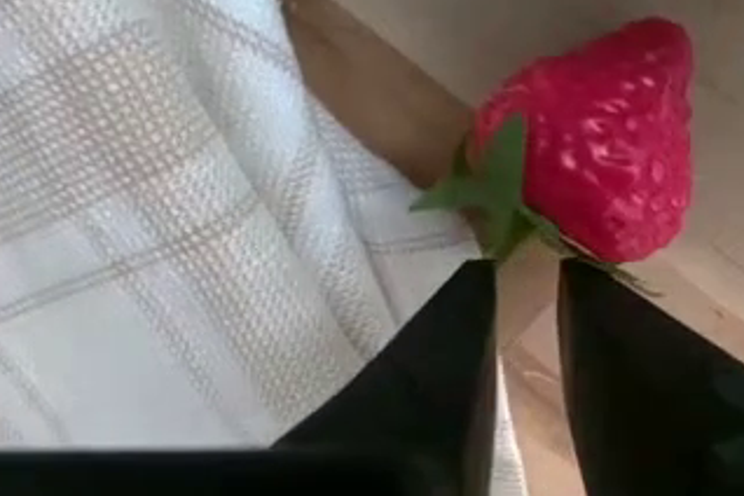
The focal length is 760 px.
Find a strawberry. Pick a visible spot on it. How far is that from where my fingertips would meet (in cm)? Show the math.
Where the fingertips would meet: at (536, 290), depth ≈ 10.9 cm
Strawberry: at (574, 162), depth ≈ 10.1 cm
Forward = object depth − fingertip depth = 10.1 − 10.9 = -0.8 cm
Right of the fingertips ≈ 0.4 cm
Down from the fingertips ≈ -1.8 cm
Total distance = √(forward² + right² + down²) = √((-0.8)² + 0.4² + (-1.8)²) = 2.0 cm
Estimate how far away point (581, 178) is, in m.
0.101
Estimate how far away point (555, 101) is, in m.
0.101
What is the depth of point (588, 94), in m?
0.101
